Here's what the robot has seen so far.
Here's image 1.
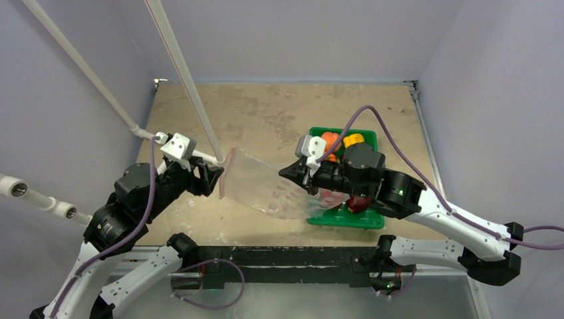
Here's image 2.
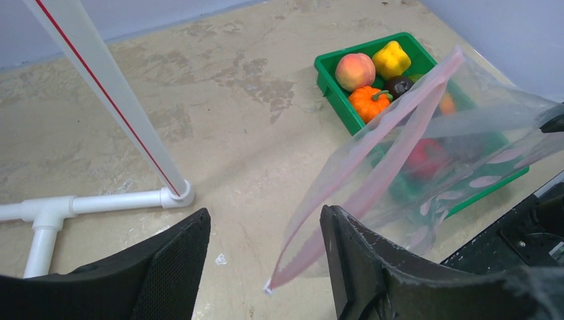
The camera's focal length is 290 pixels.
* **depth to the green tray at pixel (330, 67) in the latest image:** 0.589 m
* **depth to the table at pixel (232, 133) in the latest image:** 0.538 m
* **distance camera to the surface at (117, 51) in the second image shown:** 0.604 m
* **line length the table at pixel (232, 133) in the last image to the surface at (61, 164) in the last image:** 0.293 m
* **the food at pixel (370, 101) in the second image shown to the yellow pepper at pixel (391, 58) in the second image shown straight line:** 0.109 m
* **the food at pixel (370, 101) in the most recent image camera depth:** 0.534 m
